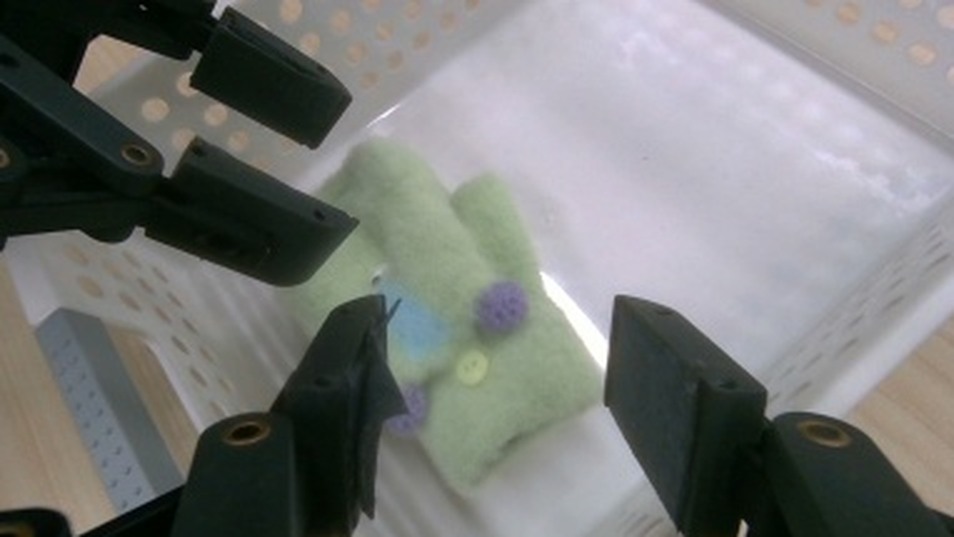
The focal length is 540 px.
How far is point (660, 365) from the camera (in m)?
0.08
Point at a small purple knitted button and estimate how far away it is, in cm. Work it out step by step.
Pixel: (503, 305)
Edges: (481, 329), (520, 290)
Apparent size = sqrt((520 - 481)^2 + (329 - 290)^2) = 55 px
Physical size ≈ 1.6 cm
Distance = focal length * physical size / apparent size = 540 * 1.6 / 55 = 15.7 cm
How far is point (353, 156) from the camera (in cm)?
18.2
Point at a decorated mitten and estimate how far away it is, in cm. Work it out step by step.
Pixel: (495, 370)
Edges: (343, 167), (528, 434)
Apparent size = sqrt((528 - 343)^2 + (434 - 167)^2) = 325 px
Physical size ≈ 10.4 cm
Distance = focal length * physical size / apparent size = 540 * 10.4 / 325 = 17.3 cm
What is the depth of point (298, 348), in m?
0.22
